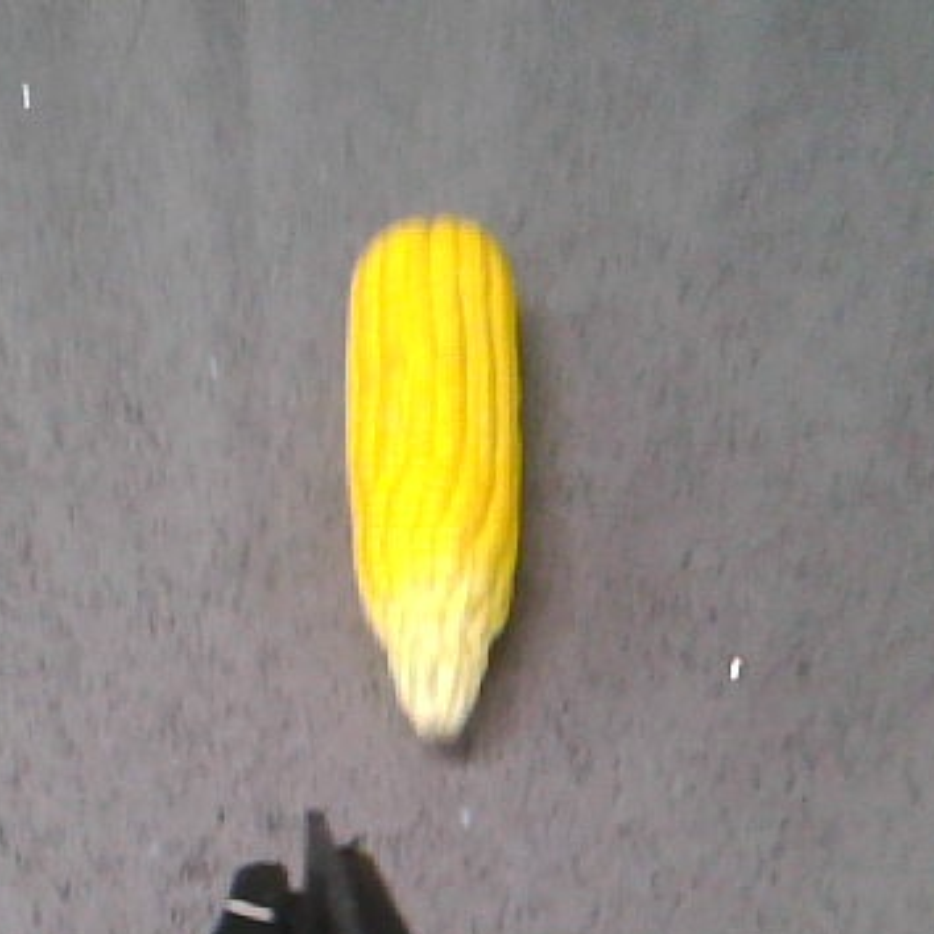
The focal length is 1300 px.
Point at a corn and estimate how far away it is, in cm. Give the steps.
Location: (434, 317)
Edge pixels: (349, 478), (518, 478)
Span in pixels = 518 − 349 = 169 px
True span ≈ 4.5 cm
Depth = focal length × true span ÷ span in pixels = 1300 × 4.5 ÷ 169 = 34.6 cm
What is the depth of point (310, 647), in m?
0.355
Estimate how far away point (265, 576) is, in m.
0.371
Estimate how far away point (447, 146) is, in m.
0.508
